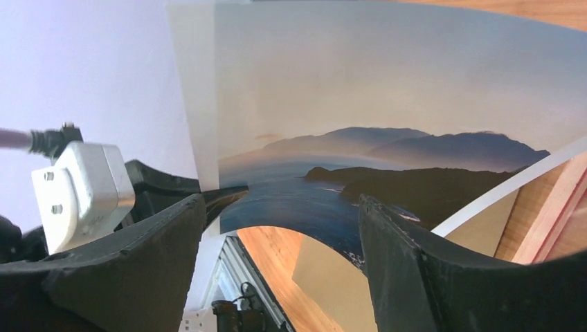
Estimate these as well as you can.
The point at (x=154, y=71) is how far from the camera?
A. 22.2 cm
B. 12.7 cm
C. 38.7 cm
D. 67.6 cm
D
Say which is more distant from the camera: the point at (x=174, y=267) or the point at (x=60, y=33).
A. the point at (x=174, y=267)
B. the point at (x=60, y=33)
B
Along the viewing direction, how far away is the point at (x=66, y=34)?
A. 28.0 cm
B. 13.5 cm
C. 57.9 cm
C
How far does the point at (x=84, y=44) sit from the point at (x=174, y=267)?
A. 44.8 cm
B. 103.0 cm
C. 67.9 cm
C
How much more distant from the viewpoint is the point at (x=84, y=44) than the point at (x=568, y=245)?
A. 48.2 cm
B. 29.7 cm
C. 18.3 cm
B
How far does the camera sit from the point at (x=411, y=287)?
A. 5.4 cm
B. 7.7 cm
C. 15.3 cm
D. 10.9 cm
B
